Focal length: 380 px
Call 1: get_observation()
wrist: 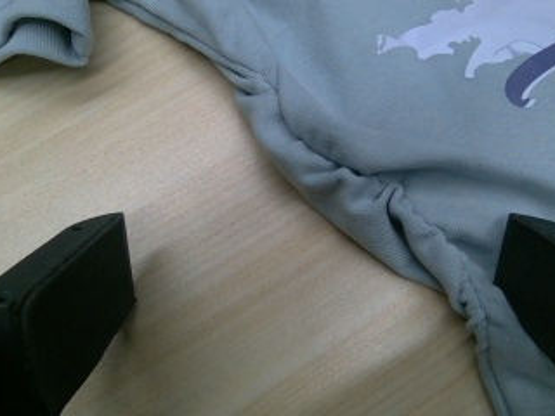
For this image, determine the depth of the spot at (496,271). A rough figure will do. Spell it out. Nine centimetres
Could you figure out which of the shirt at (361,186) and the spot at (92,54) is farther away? The spot at (92,54)
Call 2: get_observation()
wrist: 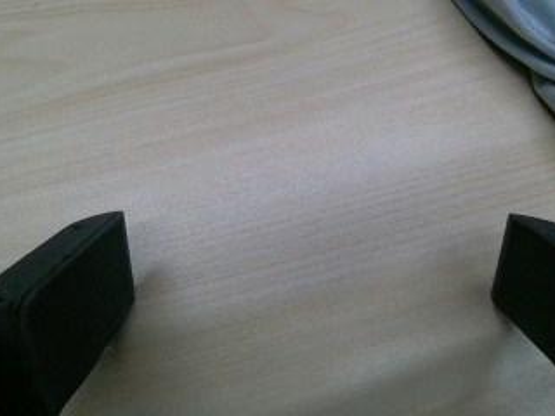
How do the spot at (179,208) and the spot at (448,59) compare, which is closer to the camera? The spot at (179,208)
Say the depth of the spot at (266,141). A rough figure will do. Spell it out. Twelve centimetres
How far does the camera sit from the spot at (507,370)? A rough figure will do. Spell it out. Nine centimetres
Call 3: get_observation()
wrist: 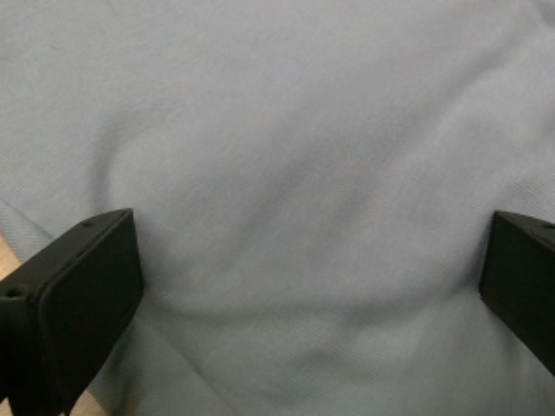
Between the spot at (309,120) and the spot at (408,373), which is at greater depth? The spot at (309,120)
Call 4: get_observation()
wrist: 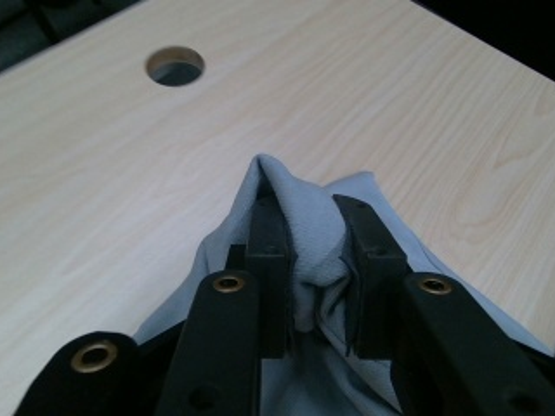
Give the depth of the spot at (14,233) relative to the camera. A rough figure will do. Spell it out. Twenty-four centimetres
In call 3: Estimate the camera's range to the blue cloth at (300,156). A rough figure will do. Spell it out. Eleven centimetres
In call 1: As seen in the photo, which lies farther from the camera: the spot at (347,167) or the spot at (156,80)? The spot at (156,80)
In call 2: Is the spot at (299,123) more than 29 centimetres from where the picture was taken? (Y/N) N
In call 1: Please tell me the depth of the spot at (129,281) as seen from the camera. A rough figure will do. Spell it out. Eight centimetres
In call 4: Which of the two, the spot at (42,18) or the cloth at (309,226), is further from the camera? The spot at (42,18)
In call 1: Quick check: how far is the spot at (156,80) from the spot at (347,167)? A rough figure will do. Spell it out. Seven centimetres
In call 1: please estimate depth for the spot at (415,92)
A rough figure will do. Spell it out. Ten centimetres
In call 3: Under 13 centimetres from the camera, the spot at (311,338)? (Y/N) Y
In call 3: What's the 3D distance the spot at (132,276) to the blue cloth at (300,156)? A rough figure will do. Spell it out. Six centimetres
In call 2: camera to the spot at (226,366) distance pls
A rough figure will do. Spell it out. Nine centimetres
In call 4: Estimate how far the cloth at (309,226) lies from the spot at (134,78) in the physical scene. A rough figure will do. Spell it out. Twenty-eight centimetres
